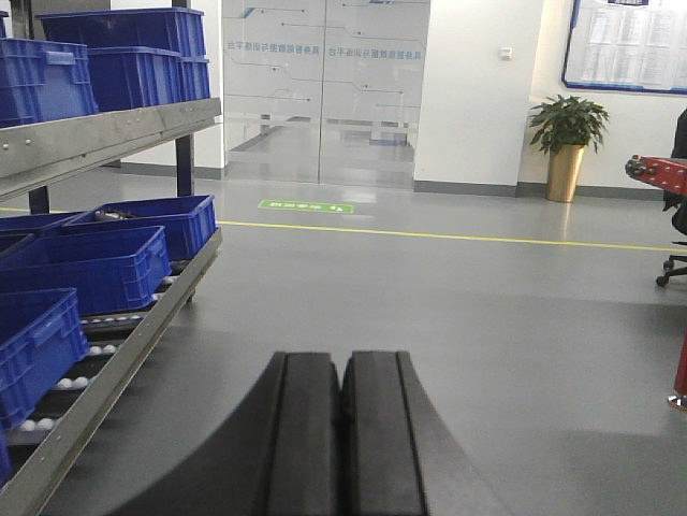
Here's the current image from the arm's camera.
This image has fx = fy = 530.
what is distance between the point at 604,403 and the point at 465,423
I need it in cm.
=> About 50.9 cm, straight-line.
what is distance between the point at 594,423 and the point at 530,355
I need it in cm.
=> About 41.3 cm, straight-line.
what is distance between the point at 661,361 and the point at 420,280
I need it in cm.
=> About 110.1 cm, straight-line.
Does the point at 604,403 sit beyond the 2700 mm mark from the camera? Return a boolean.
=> False
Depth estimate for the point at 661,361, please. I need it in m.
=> Around 2.041 m.
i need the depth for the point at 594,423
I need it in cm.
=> Somewhere near 165.4 cm.
